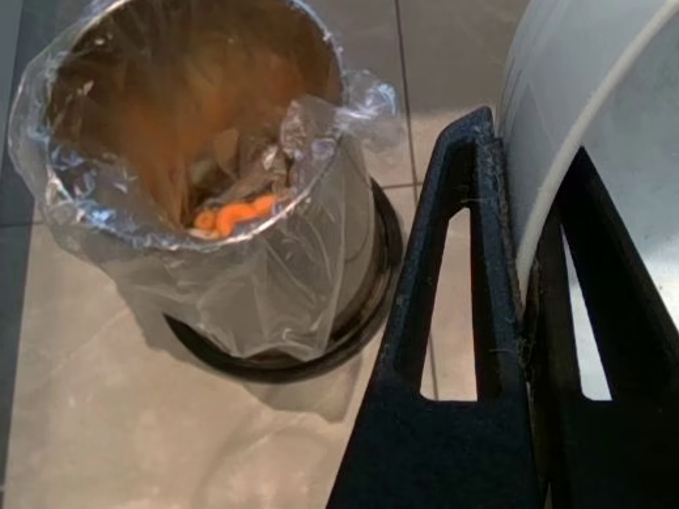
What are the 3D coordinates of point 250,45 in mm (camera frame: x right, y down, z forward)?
(-63, -152, 617)

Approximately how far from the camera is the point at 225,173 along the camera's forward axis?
0.77 metres

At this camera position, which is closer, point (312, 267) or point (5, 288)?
point (312, 267)

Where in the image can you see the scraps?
[232, 215]

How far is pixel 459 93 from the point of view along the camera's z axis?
85.4 centimetres

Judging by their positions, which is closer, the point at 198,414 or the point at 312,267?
the point at 312,267

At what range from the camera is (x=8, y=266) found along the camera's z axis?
84.4cm

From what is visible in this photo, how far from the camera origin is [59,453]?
0.78m

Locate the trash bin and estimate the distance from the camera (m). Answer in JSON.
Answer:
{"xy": [202, 157], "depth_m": 0.736}

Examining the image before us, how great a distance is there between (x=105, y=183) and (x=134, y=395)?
0.30 metres

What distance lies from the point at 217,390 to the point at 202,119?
0.802 feet

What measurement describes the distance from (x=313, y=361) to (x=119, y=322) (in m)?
0.19

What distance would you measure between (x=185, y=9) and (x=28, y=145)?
141 millimetres

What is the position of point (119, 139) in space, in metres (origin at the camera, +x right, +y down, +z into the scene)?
(-0.156, -0.084, 0.627)

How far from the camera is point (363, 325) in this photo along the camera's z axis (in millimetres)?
772

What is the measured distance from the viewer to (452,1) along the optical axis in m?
0.89

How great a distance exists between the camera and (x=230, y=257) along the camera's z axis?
0.50 metres

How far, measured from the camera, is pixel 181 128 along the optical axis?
2.274 feet
